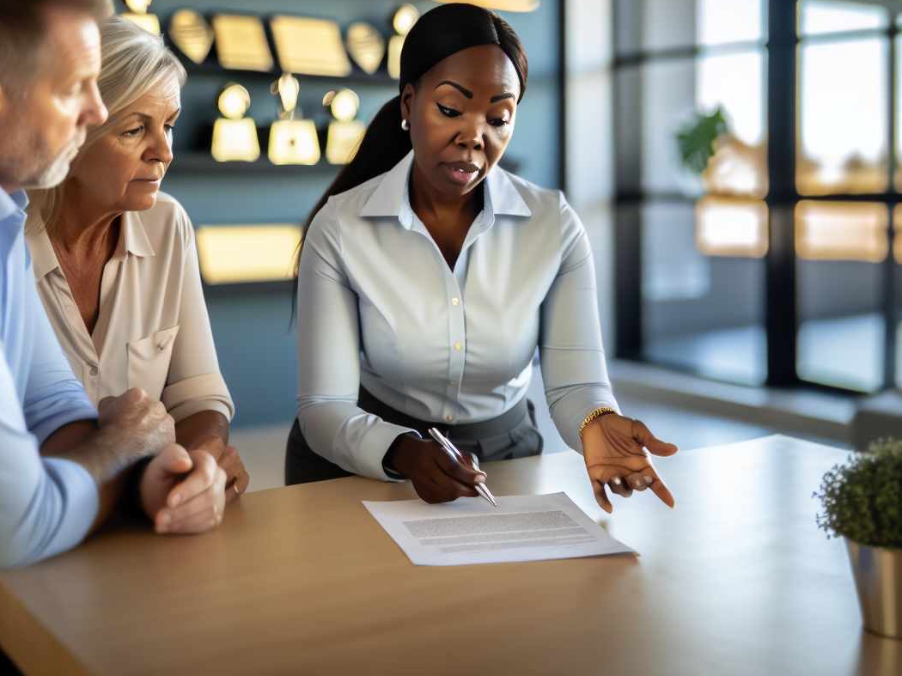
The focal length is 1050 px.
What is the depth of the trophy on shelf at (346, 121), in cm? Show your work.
Endpoints: (343, 87), (347, 163)
Actual size ≈ 36.0 cm
Size in pixels = sqrt((347 - 343)^2 + (163 - 87)^2) = 76 px
Depth = focal length * actual size / size in pixels = 1050 * 36.0 / 76 = 497.4 cm
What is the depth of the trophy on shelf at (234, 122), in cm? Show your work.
Endpoints: (235, 82), (235, 161)
Actual size ≈ 35.0 cm
Size in pixels = 161 - 82 = 79 px
Depth = focal length * actual size / size in pixels = 1050 * 35.0 / 79 = 465.2 cm
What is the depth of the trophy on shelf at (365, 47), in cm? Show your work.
Endpoints: (366, 22), (367, 74)
Actual size ≈ 25.5 cm
Size in pixels = sqrt((367 - 366)^2 + (74 - 22)^2) = 52 px
Depth = focal length * actual size / size in pixels = 1050 * 25.5 / 52 = 514.9 cm
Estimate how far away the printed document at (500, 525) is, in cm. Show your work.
Endpoints: (364, 502), (631, 549)
Actual size ≈ 33.1 cm
Size in pixels = sqrt((631 - 364)^2 + (549 - 502)^2) = 271 px
Depth = focal length * actual size / size in pixels = 1050 * 33.1 / 271 = 128.2 cm
